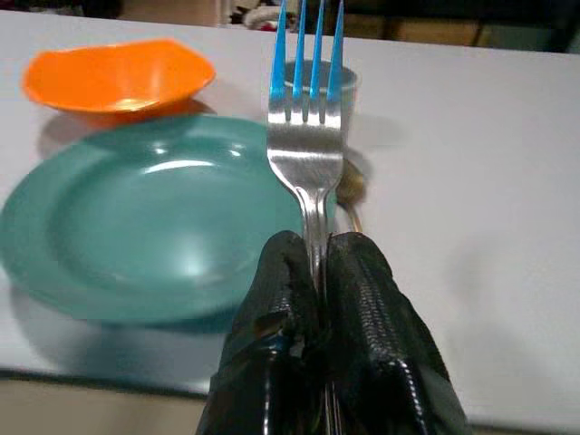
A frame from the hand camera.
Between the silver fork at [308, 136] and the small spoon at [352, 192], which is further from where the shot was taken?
small spoon

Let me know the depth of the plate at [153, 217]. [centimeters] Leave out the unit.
26.9

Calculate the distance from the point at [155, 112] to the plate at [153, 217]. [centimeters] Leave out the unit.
10.3

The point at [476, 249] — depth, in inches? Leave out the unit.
10.5

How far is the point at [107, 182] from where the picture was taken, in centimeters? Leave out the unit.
28.6

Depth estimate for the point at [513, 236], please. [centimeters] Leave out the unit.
28.0

